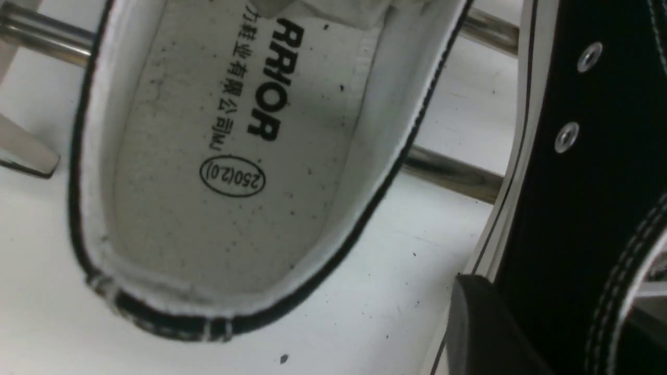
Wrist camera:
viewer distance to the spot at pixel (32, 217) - 199 millimetres
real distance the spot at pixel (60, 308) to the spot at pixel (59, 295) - 6 millimetres
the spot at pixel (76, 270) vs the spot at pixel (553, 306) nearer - the spot at pixel (553, 306)
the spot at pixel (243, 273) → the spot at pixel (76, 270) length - 117 millimetres
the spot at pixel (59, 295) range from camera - 197 millimetres
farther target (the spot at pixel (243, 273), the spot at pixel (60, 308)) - the spot at pixel (60, 308)
